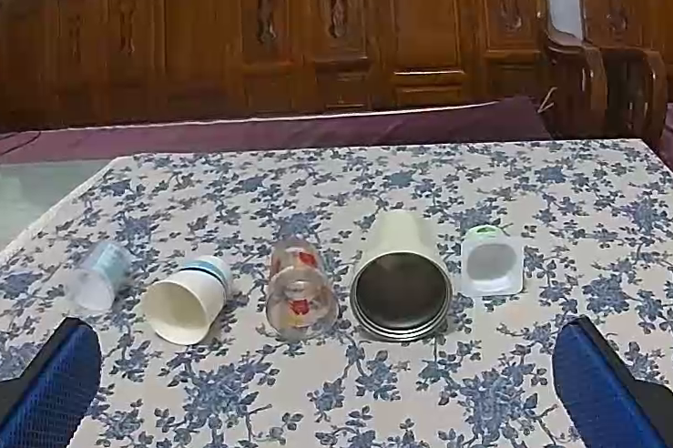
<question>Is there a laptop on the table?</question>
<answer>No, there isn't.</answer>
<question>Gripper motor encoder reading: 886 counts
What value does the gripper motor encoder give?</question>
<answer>The gripper motor encoder reads 886 counts.</answer>
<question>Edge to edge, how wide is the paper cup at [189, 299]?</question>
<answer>6.1 cm.</answer>
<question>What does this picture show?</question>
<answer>Five cups and containers lie in a row on a table with a blue floral cloth, with carved wooden furniture behind and blue gripper fingers at the sides.</answer>
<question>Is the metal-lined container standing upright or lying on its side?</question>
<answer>It is lying on its side.</answer>
